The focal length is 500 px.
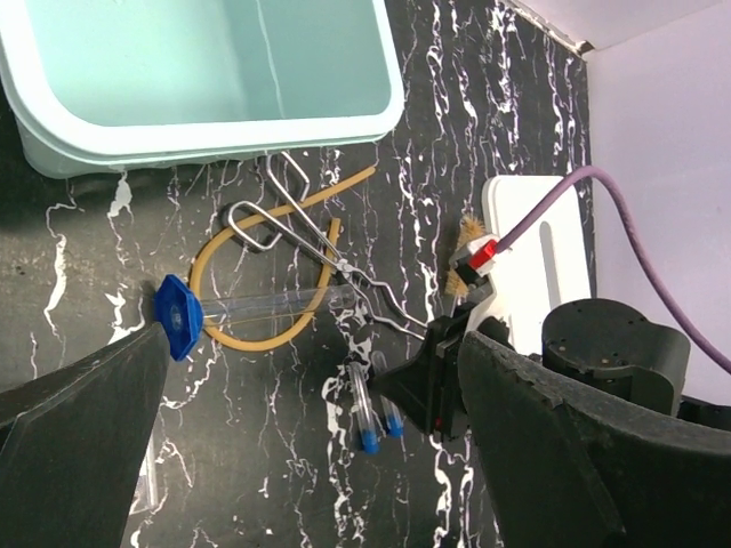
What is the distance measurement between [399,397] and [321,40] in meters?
0.29

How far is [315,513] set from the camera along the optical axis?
41.3 centimetres

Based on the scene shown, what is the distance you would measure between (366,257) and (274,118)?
160 mm

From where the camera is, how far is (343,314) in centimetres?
45.1

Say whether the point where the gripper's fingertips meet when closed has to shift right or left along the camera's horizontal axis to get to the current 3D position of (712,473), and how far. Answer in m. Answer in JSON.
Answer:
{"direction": "right", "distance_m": 0.055}

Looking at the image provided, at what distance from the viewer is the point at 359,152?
0.48 m

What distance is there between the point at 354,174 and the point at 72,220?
255mm

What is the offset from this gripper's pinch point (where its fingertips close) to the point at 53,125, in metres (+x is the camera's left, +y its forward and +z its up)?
(0.099, 0.024, 0.075)

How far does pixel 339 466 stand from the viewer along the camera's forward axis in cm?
43.4

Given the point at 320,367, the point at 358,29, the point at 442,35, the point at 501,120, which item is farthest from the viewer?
the point at 501,120

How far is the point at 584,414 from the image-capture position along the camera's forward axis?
0.09 metres

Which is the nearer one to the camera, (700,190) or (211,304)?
(211,304)

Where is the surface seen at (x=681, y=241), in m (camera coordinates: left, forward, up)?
(-0.455, 0.757, 0.047)

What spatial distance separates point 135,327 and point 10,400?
0.26 m

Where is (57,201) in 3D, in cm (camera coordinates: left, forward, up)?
(19.7, 29.7, 4.7)

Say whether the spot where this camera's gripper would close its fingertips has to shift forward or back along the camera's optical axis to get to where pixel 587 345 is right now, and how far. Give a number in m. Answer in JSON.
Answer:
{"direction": "forward", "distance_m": 0.137}

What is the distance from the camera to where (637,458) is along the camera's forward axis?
7.0 cm

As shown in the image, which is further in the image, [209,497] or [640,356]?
[209,497]

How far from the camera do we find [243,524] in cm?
36.7

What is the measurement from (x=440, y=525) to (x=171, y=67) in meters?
0.50

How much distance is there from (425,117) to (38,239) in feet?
1.34

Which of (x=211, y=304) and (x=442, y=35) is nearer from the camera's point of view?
(x=211, y=304)

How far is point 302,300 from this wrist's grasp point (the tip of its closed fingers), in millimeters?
273

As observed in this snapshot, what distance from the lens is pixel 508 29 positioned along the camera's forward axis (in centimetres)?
69.2

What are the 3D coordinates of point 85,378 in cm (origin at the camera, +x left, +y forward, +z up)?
(5.7, 9.5, -2.1)

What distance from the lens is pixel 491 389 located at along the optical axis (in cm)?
12.4

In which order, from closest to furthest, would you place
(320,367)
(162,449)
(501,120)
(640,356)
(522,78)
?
(640,356) < (162,449) < (320,367) < (501,120) < (522,78)
